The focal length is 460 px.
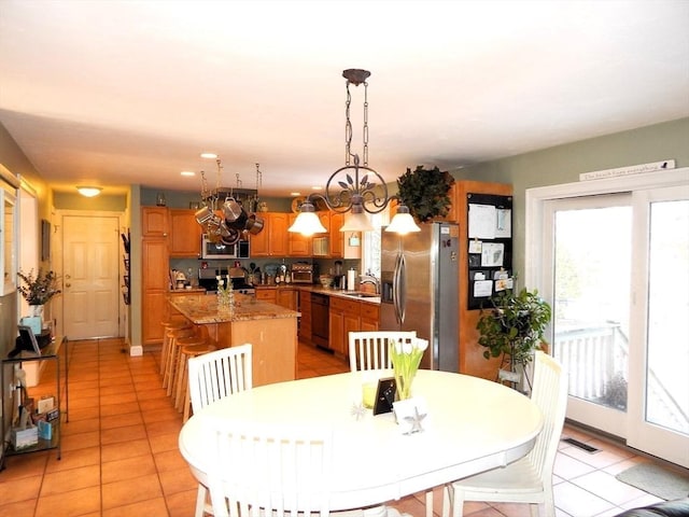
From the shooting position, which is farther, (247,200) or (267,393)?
(247,200)

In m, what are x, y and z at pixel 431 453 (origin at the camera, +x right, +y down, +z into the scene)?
(0.31, 0.70, 1.66)

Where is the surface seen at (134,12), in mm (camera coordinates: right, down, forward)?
(-788, -920, 1738)

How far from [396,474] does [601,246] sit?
10.2 ft

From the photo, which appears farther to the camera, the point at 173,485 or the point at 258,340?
the point at 258,340

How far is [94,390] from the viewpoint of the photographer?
4.86m

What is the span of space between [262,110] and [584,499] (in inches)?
122

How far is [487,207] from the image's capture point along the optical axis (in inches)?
169

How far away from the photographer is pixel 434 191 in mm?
4176

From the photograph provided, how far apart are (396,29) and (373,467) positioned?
5.42 feet

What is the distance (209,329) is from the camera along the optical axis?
4.64 meters

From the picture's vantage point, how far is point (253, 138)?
3750 millimetres

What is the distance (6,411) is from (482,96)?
153 inches

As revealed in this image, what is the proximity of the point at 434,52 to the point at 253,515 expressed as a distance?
1.95m

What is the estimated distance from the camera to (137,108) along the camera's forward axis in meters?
2.96

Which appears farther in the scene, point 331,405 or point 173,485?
point 173,485

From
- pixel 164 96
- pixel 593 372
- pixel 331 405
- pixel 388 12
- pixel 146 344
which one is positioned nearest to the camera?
pixel 388 12

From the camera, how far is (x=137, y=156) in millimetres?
4484

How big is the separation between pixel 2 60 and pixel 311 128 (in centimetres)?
186

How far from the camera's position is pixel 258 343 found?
412cm

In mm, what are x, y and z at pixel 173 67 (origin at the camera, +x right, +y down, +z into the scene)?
(-839, -940, 2285)

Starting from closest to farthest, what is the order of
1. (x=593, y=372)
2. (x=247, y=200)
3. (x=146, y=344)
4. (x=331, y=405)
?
(x=331, y=405) < (x=593, y=372) < (x=247, y=200) < (x=146, y=344)

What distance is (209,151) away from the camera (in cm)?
426
